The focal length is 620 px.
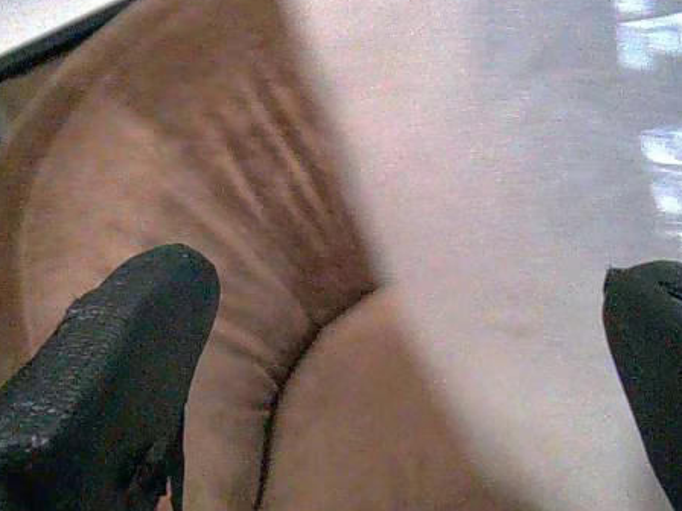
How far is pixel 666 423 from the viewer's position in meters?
0.085

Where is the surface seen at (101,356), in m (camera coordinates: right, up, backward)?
(-0.025, -0.011, -0.067)

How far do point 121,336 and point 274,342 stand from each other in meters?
0.597

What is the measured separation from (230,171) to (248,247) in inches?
3.07

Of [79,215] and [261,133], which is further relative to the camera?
[261,133]

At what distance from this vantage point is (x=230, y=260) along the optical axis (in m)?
0.614

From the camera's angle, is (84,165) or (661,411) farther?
(84,165)

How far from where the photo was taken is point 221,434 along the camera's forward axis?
1.838ft

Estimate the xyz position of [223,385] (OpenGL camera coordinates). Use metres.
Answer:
(-0.107, -0.119, -0.580)

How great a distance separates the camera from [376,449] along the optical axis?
1.893 feet

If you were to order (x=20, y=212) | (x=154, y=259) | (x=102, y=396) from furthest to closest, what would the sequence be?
(x=20, y=212) → (x=154, y=259) → (x=102, y=396)

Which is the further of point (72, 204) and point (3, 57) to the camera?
point (3, 57)

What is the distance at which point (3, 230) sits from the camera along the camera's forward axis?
0.510 m

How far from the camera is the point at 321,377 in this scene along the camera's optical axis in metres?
0.672

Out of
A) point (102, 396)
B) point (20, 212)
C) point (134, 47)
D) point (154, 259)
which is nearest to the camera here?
point (102, 396)

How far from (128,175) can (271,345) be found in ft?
0.736

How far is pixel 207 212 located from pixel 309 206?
0.356ft

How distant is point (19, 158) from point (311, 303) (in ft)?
1.058

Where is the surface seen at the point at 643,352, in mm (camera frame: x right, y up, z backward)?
(44, -14, -89)

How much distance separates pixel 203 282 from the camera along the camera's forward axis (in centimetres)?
10.2

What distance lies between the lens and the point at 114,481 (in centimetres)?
7.0

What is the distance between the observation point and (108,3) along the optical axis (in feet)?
2.261

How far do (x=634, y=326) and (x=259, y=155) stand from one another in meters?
0.556
